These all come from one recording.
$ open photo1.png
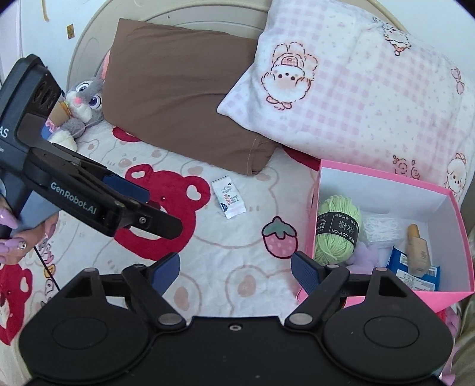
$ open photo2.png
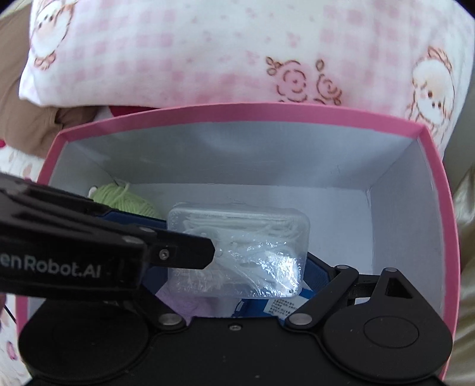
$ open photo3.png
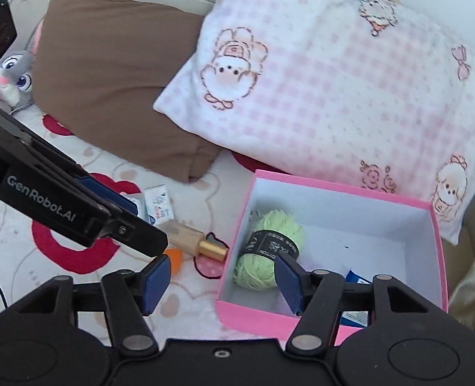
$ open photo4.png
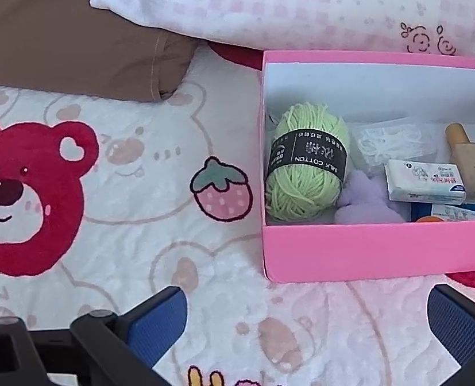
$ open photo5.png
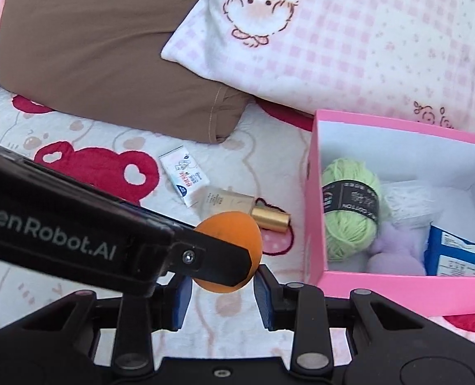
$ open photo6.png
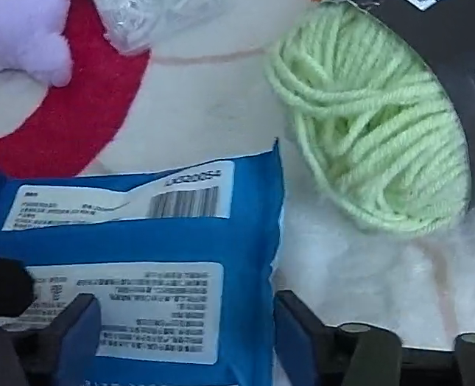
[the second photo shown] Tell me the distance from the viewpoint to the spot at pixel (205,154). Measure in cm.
16.8
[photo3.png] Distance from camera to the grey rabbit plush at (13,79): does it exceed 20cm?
Yes.
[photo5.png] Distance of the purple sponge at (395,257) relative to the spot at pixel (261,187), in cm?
19.1
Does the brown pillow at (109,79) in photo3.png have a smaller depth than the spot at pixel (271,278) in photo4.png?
No.
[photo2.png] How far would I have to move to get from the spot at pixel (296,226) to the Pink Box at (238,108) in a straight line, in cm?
7.5
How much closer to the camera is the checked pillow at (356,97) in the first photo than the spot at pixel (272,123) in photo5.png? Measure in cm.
11.7
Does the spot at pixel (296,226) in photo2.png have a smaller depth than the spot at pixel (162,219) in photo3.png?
Yes.
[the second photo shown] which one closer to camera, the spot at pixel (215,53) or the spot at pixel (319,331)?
spot at pixel (319,331)
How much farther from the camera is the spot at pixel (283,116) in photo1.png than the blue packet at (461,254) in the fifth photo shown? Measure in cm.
9.2
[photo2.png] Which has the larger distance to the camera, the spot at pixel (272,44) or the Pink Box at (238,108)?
spot at pixel (272,44)
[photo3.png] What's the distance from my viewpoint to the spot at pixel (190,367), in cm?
4.9
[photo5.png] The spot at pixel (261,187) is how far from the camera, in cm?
40.2
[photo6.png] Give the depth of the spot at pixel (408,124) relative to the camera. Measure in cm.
11.9
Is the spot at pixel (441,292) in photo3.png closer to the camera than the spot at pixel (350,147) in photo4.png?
Yes.
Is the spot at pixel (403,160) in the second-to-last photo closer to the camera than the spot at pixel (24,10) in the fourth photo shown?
Yes.
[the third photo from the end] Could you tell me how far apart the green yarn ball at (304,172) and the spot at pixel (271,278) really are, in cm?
10.1
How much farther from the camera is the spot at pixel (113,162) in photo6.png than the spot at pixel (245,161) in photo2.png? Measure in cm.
4.5
